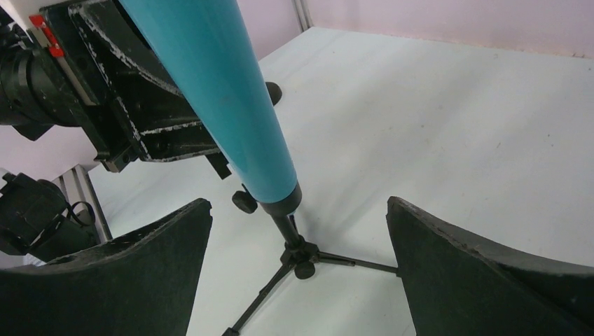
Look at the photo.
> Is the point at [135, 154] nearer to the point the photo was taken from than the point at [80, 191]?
Yes
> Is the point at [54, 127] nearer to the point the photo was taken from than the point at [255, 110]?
No
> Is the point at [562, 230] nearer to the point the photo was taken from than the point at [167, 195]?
Yes
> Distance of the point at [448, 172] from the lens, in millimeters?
385 millimetres
